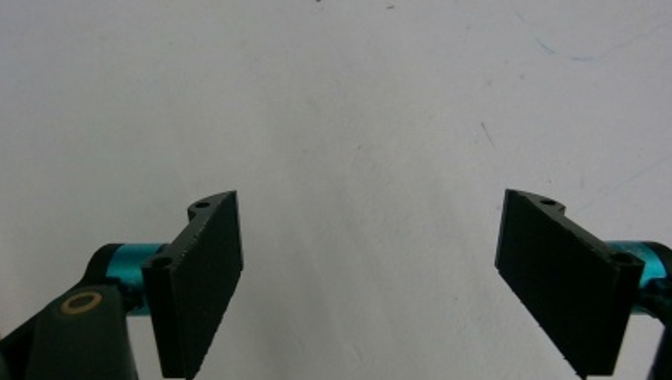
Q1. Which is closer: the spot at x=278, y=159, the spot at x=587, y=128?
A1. The spot at x=278, y=159

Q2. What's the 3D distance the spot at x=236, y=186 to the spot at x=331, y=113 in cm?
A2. 5.9 centimeters

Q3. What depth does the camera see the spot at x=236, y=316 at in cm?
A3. 15.3 centimeters

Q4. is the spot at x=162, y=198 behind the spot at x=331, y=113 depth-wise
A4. No

